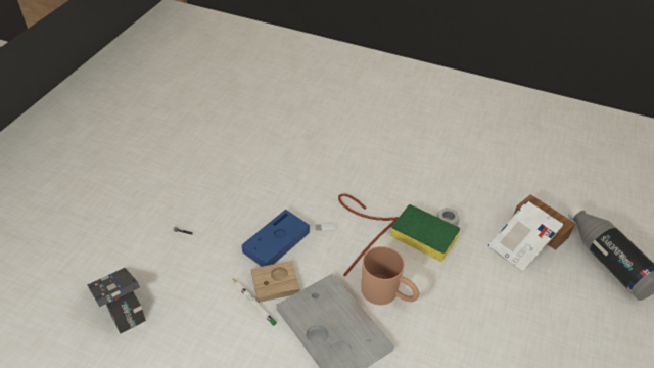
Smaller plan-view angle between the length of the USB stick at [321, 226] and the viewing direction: 85 degrees
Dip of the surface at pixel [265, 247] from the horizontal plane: 0 degrees
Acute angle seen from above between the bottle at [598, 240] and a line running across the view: 64 degrees
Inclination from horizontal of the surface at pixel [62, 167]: 0 degrees
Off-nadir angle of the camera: 45 degrees
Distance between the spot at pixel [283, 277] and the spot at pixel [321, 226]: 6 inches
